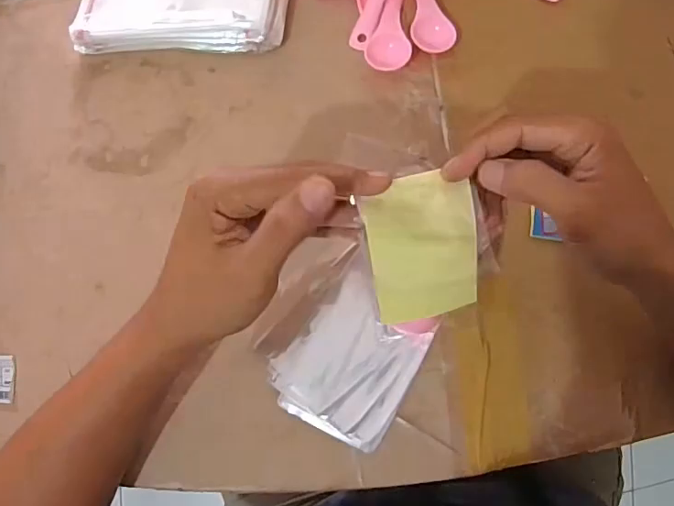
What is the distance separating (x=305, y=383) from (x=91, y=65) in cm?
32.8

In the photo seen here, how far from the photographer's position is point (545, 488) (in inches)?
19.06

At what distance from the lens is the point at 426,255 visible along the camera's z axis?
305 mm

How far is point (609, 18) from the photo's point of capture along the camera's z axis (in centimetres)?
42.2

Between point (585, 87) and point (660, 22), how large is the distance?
0.115 m

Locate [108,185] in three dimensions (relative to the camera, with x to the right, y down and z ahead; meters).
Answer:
(-0.182, -0.050, 0.422)

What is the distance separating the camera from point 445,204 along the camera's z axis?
0.293 meters

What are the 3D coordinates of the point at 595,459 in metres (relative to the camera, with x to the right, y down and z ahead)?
(0.267, 0.226, 0.523)

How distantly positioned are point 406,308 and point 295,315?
0.305 feet

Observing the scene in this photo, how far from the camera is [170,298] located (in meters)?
0.287

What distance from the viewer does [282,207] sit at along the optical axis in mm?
254

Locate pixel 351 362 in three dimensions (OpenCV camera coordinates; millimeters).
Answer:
(10, 73, 372)

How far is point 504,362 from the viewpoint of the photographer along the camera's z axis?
37.2 cm

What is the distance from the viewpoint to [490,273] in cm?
38.8

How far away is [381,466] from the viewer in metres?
0.359

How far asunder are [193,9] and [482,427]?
0.387 meters

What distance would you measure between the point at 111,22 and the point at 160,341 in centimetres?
29.3
